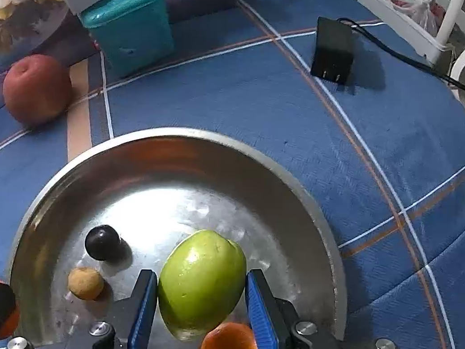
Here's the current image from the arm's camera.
What would you say the width of the large green fruit seen at (203,275) is (cm)? approximately 3.5 cm
Estimate the real-world distance between the metal bowl seen at (158,184) and the large green fruit seen at (203,275). Give it in cm. approximately 11.1 cm
